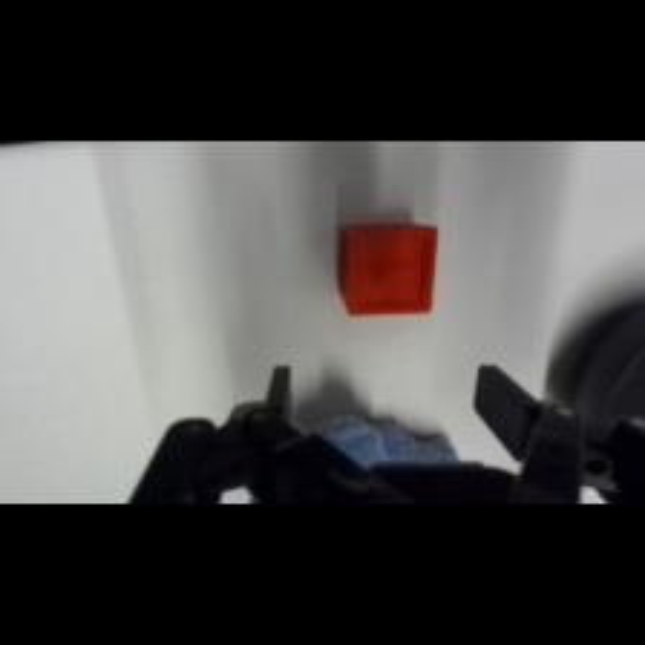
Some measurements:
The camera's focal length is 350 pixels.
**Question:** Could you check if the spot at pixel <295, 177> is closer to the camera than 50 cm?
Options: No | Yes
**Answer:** Yes

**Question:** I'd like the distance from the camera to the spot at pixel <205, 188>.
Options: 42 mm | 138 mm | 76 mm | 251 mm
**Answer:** 251 mm

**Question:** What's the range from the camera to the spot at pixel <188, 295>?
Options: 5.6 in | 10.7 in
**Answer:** 10.7 in

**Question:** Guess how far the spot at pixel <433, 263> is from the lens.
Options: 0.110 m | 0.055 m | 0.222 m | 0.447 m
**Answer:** 0.222 m

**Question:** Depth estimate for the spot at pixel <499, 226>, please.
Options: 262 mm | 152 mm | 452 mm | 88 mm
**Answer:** 262 mm

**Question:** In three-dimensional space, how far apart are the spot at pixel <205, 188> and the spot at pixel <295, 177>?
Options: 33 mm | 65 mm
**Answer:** 65 mm

